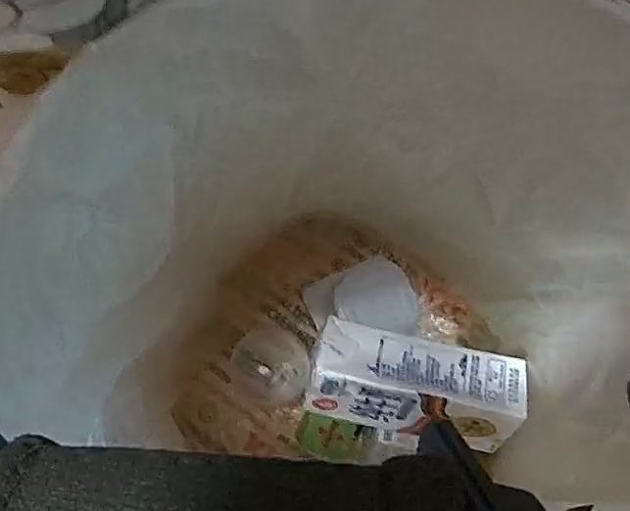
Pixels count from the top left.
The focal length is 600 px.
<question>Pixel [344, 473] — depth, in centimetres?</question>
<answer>9.7 cm</answer>
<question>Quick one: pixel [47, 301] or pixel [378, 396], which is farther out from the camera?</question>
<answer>Pixel [378, 396]</answer>
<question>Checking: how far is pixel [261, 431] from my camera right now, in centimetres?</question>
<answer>36.7 cm</answer>
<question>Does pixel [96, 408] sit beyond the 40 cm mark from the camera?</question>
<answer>No</answer>
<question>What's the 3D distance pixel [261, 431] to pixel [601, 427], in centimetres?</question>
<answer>20.8 cm</answer>
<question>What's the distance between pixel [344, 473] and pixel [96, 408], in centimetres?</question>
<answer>10.7 cm</answer>
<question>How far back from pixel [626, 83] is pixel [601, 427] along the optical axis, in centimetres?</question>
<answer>10.2 cm</answer>
